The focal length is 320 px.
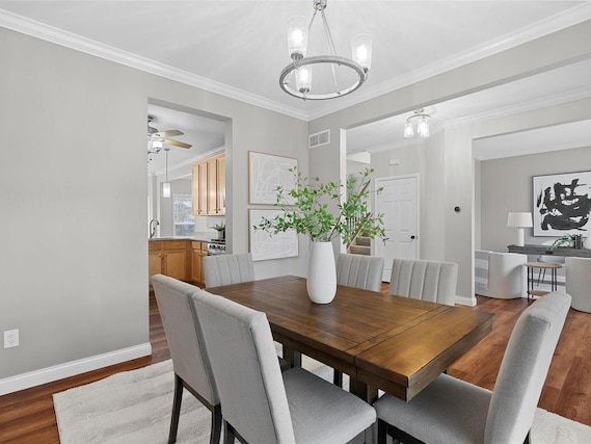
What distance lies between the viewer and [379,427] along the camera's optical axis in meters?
1.33

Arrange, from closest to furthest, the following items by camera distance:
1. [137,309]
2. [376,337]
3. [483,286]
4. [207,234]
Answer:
[376,337], [137,309], [483,286], [207,234]

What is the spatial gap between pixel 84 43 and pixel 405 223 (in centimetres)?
523

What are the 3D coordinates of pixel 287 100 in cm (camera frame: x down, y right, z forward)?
(-144, -10, 378)

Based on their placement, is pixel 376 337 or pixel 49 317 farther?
pixel 49 317

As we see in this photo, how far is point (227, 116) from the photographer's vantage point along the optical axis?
3477 mm

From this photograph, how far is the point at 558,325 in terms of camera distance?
1.11m

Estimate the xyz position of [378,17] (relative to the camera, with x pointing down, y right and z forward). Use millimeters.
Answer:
(-1441, 584, 2260)

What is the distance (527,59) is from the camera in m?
2.48

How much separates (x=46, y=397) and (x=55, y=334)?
0.44 metres

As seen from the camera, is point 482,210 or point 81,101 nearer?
point 81,101

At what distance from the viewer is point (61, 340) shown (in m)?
2.43

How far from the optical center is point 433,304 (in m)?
1.83

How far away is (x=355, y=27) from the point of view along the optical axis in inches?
93.2

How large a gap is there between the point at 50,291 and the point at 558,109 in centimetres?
543

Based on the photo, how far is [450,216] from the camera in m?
4.79

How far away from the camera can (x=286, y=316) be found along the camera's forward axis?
5.26ft

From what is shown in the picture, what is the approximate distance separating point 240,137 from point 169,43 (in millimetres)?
1201

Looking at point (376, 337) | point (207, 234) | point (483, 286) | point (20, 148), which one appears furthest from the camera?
point (207, 234)

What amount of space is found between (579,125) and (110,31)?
6.35 m

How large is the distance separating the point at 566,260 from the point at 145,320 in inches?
215

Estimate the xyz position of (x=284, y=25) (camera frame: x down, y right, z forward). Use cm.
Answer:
(-145, -9, 235)

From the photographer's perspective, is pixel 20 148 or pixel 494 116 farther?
pixel 494 116
